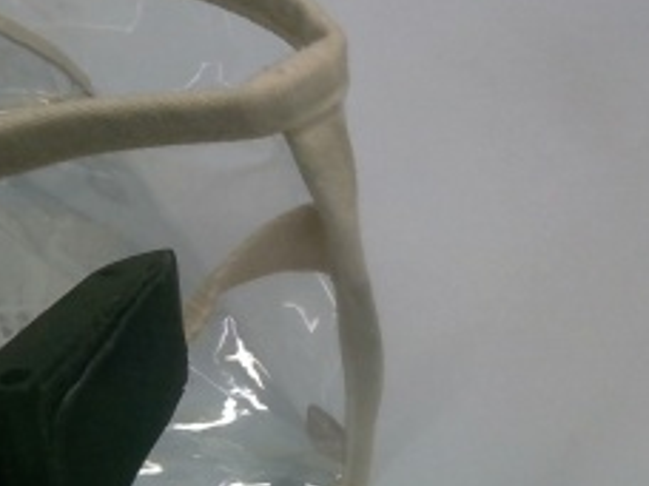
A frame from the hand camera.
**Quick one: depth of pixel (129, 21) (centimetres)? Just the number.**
36.5

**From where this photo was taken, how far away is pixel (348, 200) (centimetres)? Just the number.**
11.1

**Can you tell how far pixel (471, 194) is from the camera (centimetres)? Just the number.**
37.2

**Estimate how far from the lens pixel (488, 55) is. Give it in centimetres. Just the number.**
45.2

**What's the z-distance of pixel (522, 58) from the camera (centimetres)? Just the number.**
46.4

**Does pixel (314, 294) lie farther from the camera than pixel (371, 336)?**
yes

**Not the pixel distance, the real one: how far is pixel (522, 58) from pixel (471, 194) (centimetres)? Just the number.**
15.9

